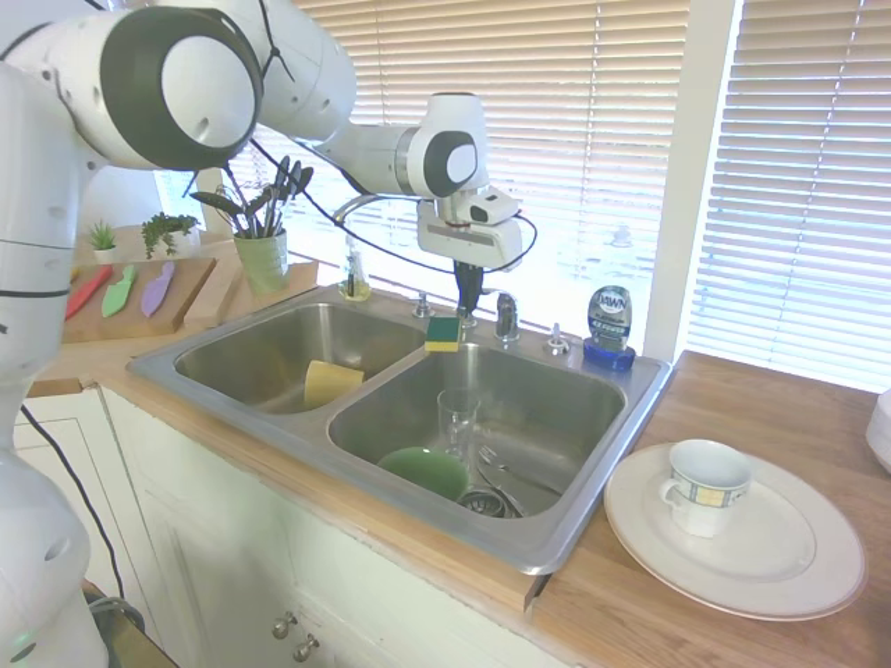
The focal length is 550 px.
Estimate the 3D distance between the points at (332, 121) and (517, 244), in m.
0.359
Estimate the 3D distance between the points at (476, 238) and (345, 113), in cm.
33.4
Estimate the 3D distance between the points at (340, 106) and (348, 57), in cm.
4.8
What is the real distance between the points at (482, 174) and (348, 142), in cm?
19.8
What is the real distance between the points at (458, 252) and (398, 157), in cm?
20.9
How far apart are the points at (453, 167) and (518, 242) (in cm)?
16.4
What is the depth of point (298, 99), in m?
0.499
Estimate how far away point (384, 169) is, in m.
0.719
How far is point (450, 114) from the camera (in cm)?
72.2
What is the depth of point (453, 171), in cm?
70.7
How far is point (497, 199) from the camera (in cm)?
80.5
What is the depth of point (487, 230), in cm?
79.2
